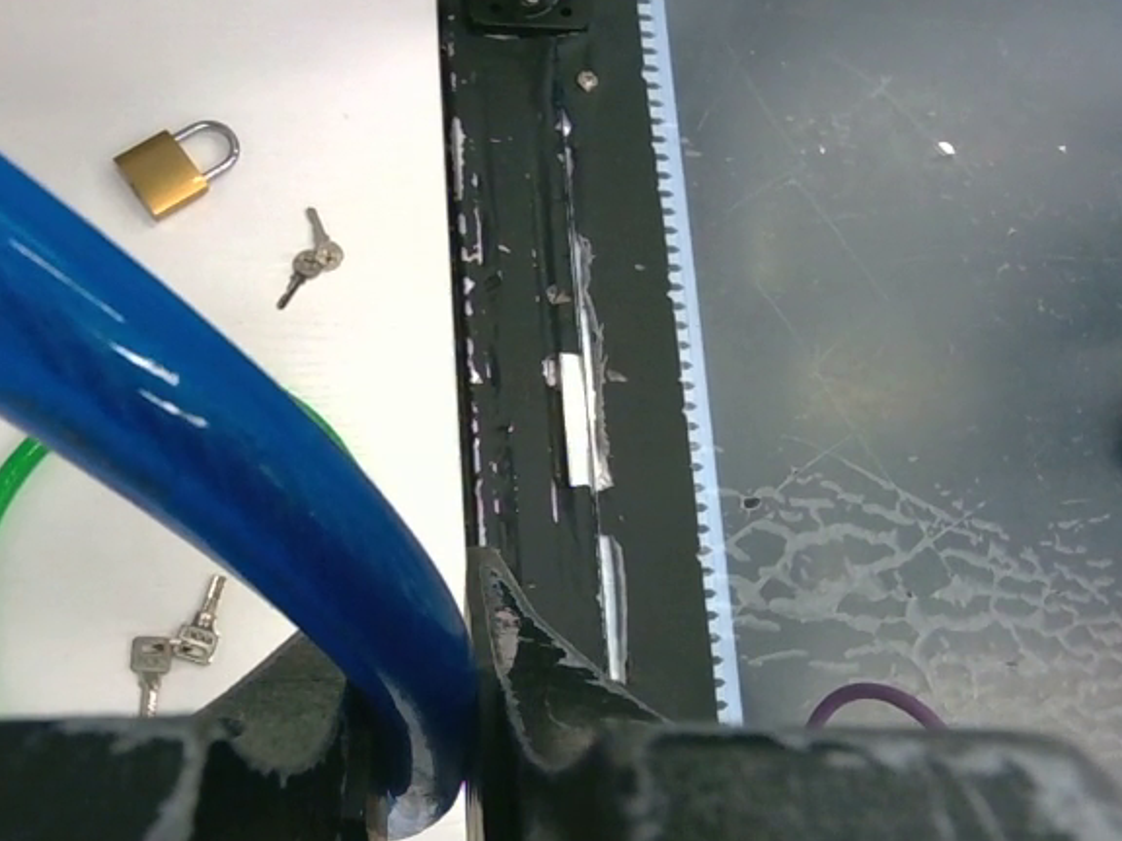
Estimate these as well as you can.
Please tell me how long the brass padlock at pixel (162, 172) is.
A) 1.8 centimeters
B) 6.0 centimeters
C) 3.3 centimeters
B) 6.0 centimeters

I'm about to grab the brass padlock at pixel (162, 172). How wide is it?
A) 6.8 centimeters
B) 1.9 centimeters
C) 3.6 centimeters
C) 3.6 centimeters

distance from the small silver key at pixel (195, 637) to the brass padlock at pixel (162, 172)?
A) 5.8 centimeters
B) 11.4 centimeters
C) 22.7 centimeters
D) 2.9 centimeters
C) 22.7 centimeters

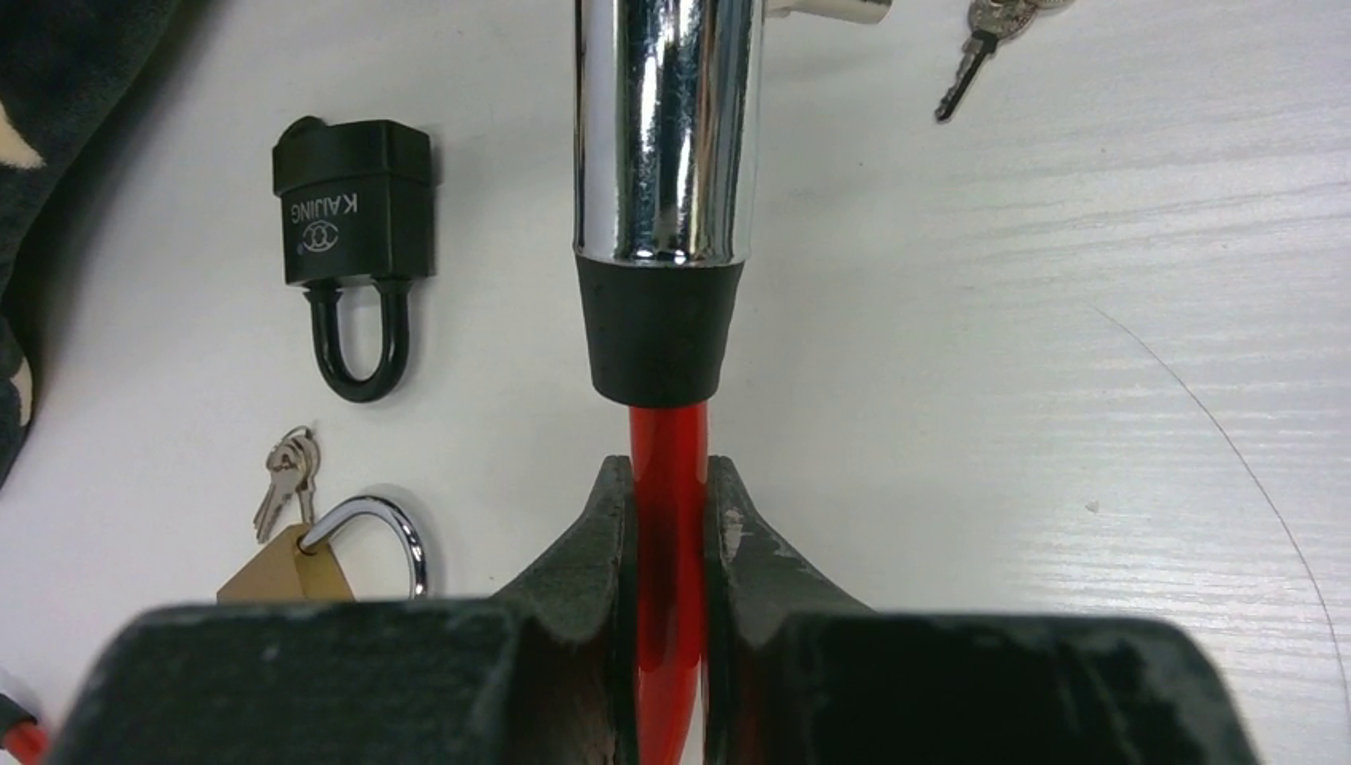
Please tell me how long the lock cylinder at pixel (349, 168) is.
A) 13.2 centimeters
B) 4.2 centimeters
C) 6.1 centimeters
D) 9.0 centimeters
D) 9.0 centimeters

I'm about to grab the lock cylinder at pixel (349, 168). How wide is it?
A) 11.0 centimeters
B) 5.1 centimeters
B) 5.1 centimeters

